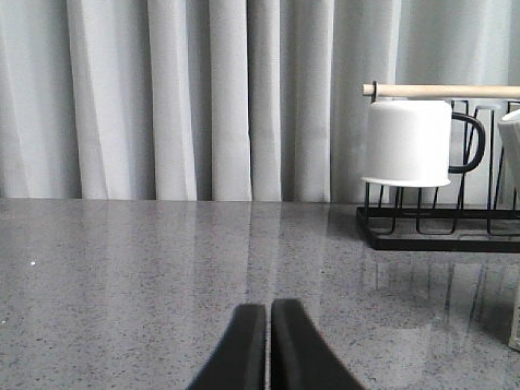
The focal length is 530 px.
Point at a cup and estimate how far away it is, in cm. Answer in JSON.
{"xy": [406, 153], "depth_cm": 55.2}
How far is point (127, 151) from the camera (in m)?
0.781
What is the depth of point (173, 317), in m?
0.432
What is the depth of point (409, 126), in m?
0.546
